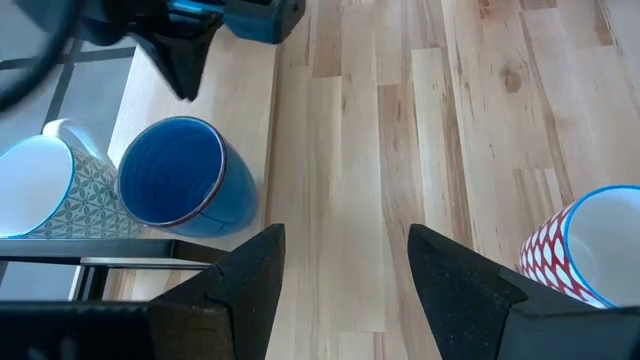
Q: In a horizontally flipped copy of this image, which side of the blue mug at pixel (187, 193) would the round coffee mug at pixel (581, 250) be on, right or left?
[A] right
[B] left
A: B
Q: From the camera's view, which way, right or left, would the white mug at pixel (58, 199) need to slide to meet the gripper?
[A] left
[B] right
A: B
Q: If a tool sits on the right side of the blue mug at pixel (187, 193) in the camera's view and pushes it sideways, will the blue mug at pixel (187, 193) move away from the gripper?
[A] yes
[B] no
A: A
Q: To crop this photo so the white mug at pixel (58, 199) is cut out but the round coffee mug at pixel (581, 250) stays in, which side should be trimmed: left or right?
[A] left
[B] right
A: A
